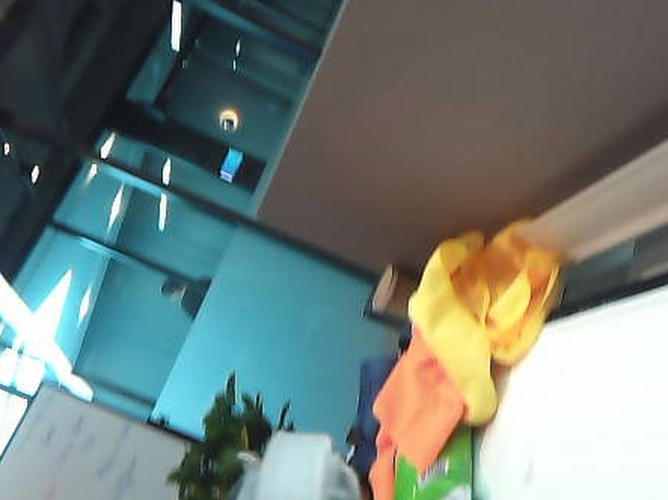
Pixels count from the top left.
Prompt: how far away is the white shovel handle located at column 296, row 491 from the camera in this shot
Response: 8.4 cm.

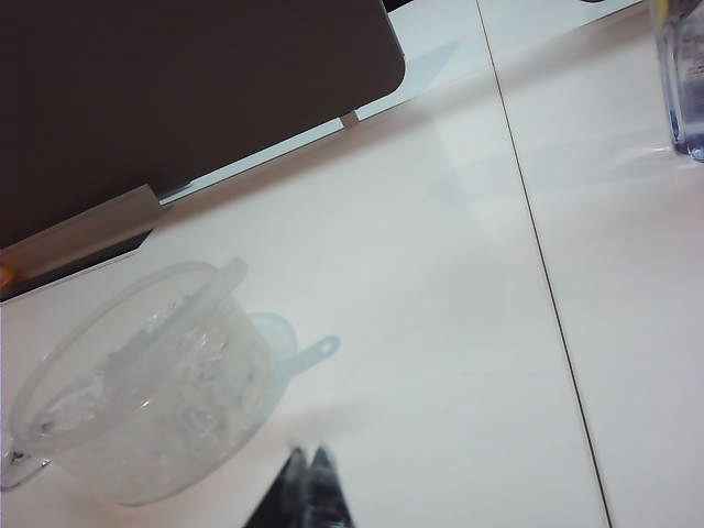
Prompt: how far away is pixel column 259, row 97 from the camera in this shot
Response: 68.2 cm.

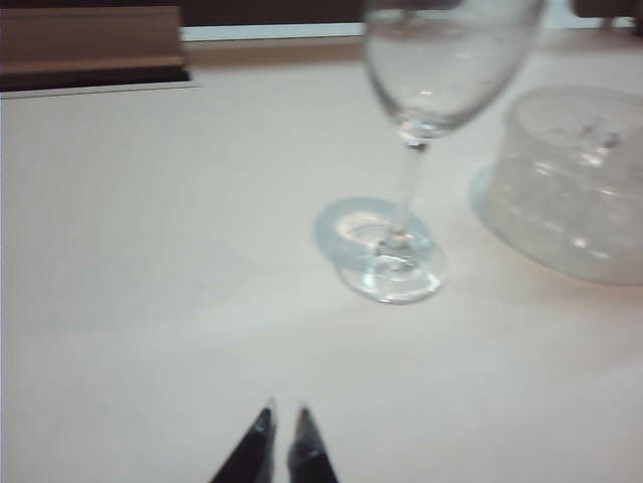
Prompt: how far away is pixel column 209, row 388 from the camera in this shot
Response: 21.9 cm.

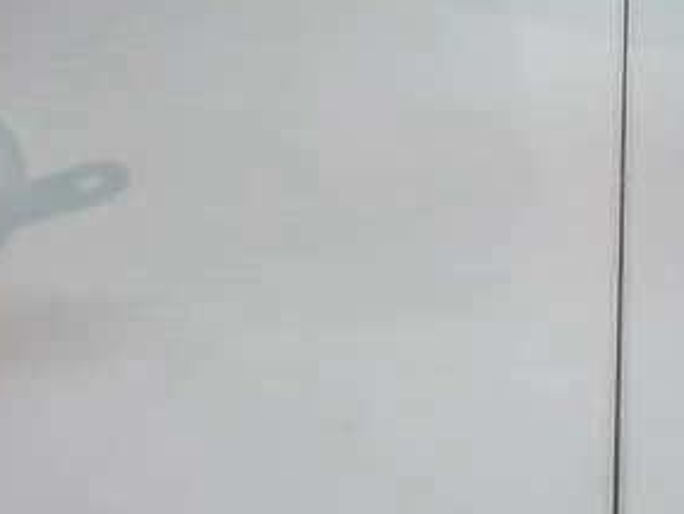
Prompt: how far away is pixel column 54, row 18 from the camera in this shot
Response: 43.1 cm.

